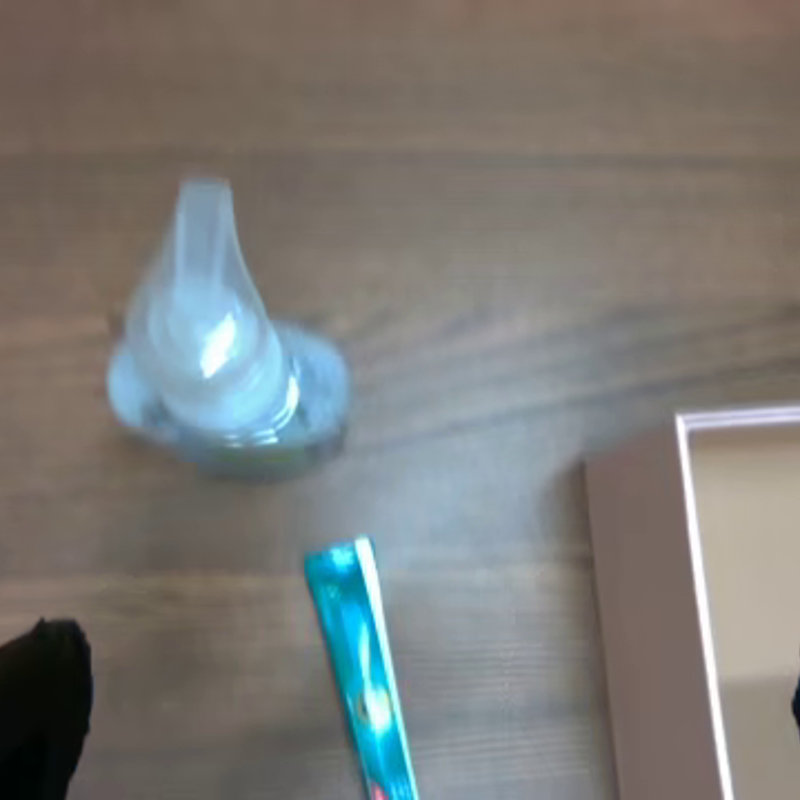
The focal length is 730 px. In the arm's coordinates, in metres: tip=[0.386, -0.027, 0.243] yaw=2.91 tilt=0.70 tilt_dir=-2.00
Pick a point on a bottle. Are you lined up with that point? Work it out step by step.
Bottle: pixel (227, 381)
Spot straight below the gripper: (361, 599)
Gap right in the image ≈ -0.046 m
Gap up in the image ≈ 0.065 m
Image right, in the arm's axes = (cos(yaw), sin(yaw)) = (cos(2.91), sin(2.91)) = (-0.973, 0.230)
Image up, in the arm's axes = (-sin(yaw), cos(yaw)) = (-0.230, -0.973)
Move = gap right × image right + gap up × image up = -0.046 × (-0.973, 0.230) + 0.065 × (-0.230, -0.973) = (0.030, -0.074) m
Target = tip + move = (0.386, -0.027) + (0.030, -0.074) = (0.416, -0.101) m
Length of the move = √(0.030² + (-0.074)²) = 0.080 m
Lined up (within 0.02 m)? 0.080 ≥ 0.02, so no
